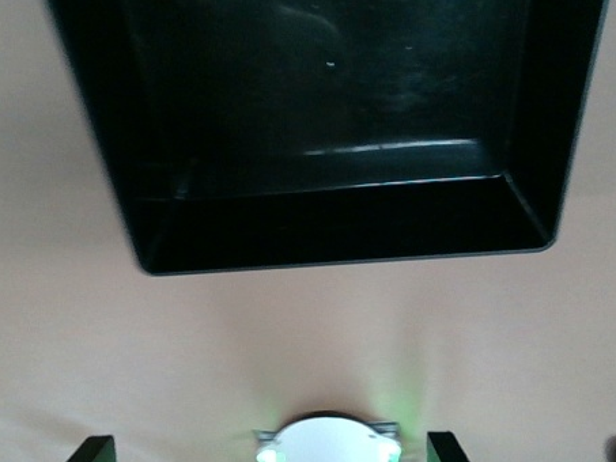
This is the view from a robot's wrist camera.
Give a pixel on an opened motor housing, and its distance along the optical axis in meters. Not in the image.
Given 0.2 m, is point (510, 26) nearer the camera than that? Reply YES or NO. NO.
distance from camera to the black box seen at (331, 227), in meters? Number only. 0.438
